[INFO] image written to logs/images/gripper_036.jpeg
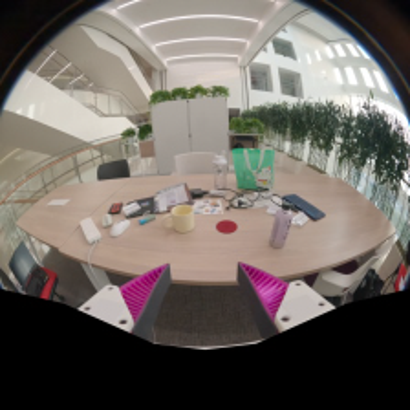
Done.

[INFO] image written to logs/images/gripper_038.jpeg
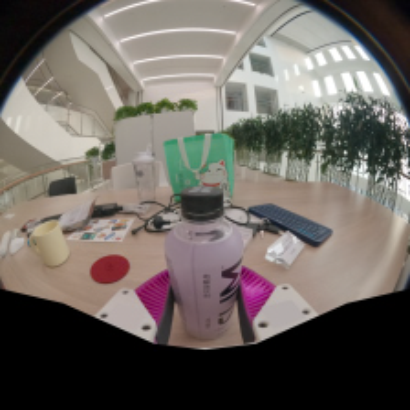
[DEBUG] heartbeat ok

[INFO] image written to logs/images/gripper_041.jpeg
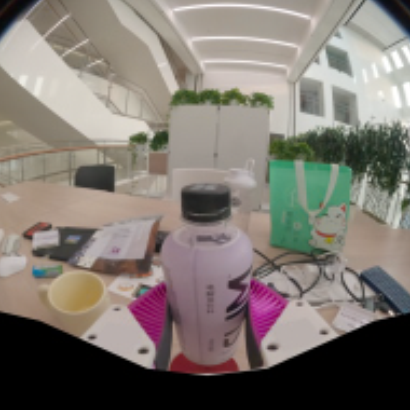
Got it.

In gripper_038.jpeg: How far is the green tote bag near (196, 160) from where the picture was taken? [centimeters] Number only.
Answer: 57.7
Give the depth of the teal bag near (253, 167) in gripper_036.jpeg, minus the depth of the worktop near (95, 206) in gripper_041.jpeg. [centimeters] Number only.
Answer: 16.6
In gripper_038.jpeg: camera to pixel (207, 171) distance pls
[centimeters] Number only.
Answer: 58.7
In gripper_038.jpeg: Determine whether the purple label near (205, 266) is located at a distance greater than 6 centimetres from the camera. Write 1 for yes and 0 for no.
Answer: 1
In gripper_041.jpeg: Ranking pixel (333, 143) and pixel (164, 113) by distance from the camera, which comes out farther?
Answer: pixel (164, 113)
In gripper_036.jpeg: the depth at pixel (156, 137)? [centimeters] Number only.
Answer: 309.1
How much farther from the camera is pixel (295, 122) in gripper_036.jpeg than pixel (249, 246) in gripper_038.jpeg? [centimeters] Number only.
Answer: 275.8
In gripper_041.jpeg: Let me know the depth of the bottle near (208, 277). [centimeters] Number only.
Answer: 8.5
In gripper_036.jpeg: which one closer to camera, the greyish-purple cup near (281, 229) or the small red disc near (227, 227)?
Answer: greyish-purple cup
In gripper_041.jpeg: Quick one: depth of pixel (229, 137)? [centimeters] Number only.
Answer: 273.5
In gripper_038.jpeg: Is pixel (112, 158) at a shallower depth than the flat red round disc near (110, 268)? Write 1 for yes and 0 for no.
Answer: 0
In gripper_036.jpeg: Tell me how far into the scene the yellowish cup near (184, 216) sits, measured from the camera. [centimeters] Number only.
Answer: 61.6
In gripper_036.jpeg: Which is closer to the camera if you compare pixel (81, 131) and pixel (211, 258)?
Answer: pixel (211, 258)
